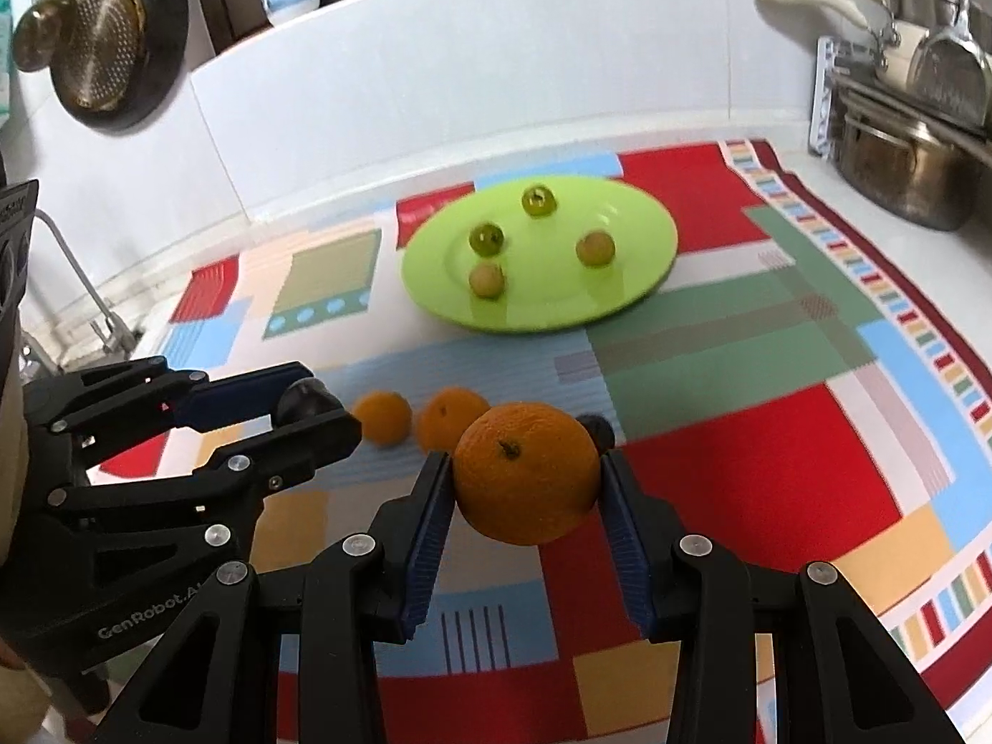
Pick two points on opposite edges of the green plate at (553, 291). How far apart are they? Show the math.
Real size ≈ 21.6 cm
Edges: (402, 264), (676, 244)
Size in the image = √((676 − 402)² + (264 − 244)²) = 275 px
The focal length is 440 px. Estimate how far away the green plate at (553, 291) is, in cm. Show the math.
Depth = focal length × real size / size in the image = 440 × 21.6 / 275 = 34.6 cm
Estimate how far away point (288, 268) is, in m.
0.420
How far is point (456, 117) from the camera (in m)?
0.413
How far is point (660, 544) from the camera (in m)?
0.076
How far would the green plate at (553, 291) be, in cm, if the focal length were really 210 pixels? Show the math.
Depth = focal length × real size / size in the image = 210 × 21.6 / 275 = 16.5 cm
